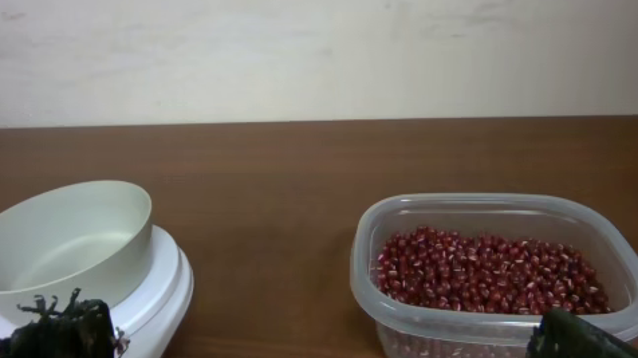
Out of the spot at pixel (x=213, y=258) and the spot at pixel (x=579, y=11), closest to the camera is the spot at pixel (x=213, y=258).
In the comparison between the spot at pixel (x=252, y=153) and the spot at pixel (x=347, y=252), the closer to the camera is the spot at pixel (x=347, y=252).
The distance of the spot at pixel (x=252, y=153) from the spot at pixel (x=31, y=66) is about 39 cm.
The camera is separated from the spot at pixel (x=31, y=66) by 66 cm.
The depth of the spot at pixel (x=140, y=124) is 68 cm.
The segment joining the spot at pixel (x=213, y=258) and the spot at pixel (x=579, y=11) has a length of 51 cm.
